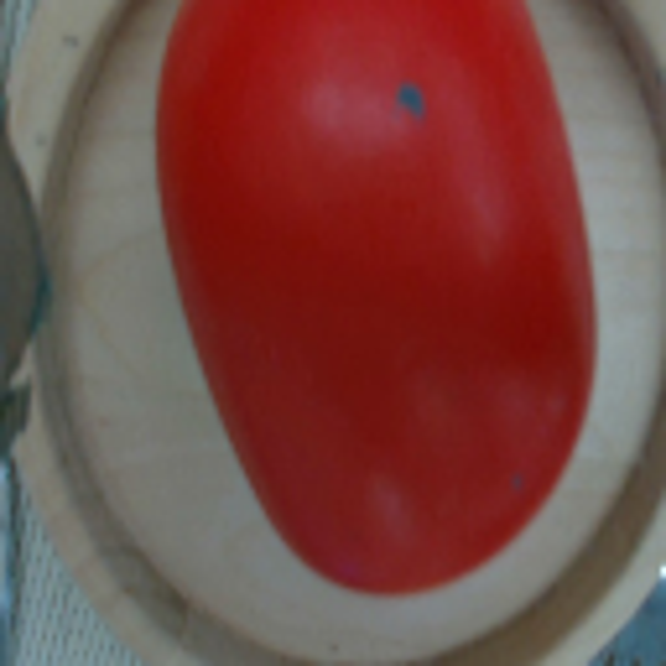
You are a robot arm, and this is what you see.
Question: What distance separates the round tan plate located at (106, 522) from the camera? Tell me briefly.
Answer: 12.4 cm from the camera.

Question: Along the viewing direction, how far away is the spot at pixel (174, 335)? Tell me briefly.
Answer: 11.7 cm.

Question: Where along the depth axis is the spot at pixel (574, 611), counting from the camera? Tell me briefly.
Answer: It's about 12.6 cm away.

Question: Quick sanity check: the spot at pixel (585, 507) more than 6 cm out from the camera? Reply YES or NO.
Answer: YES

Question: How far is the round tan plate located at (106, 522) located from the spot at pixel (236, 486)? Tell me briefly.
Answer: They're about 2.5 cm apart.

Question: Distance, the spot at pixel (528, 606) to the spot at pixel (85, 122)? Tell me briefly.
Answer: Looks like 10.9 cm.

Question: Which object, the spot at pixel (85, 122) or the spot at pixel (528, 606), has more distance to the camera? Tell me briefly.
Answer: Looks like the spot at pixel (528, 606).

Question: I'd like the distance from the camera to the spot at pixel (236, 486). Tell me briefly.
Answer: 12.6 cm from the camera.

